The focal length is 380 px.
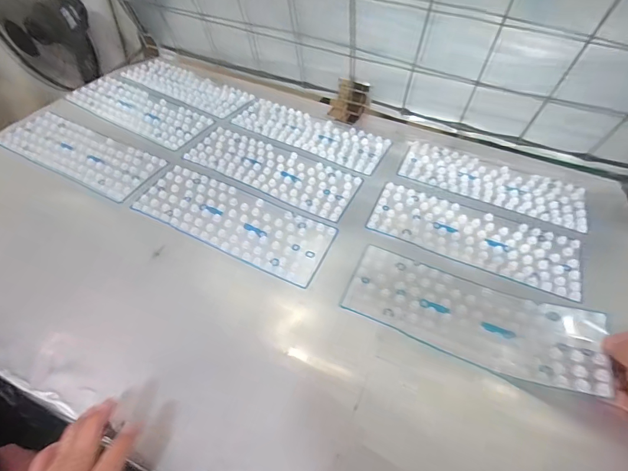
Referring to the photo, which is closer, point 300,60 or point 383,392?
point 383,392

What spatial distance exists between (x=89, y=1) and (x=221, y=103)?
0.99 meters

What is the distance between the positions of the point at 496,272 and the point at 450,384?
0.17 m

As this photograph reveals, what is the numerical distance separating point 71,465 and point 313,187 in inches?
16.94

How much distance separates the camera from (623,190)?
2.007 ft

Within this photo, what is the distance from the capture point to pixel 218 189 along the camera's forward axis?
1.828 ft

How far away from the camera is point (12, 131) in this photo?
0.61 metres

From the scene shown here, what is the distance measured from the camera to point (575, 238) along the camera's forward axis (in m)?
0.54

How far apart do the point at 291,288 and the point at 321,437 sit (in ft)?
0.56

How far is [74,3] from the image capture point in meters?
1.09

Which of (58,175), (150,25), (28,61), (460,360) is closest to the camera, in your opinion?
(460,360)

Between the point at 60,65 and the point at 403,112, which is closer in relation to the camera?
the point at 403,112

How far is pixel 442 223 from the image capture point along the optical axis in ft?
1.79

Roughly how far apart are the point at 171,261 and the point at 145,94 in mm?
404

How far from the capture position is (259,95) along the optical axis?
744 millimetres

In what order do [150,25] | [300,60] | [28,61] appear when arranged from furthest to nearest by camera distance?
1. [28,61]
2. [150,25]
3. [300,60]

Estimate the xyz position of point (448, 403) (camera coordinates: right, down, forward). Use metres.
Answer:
(0.132, 0.166, 0.378)

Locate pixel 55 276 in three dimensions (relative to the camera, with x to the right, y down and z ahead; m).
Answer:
(-0.334, 0.053, 0.475)

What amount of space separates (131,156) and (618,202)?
2.504 feet

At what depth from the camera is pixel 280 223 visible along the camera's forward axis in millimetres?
531

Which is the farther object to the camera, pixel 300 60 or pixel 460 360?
pixel 300 60

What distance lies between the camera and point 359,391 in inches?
15.29

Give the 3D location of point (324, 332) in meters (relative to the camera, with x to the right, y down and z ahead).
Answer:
(0.012, 0.110, 0.432)
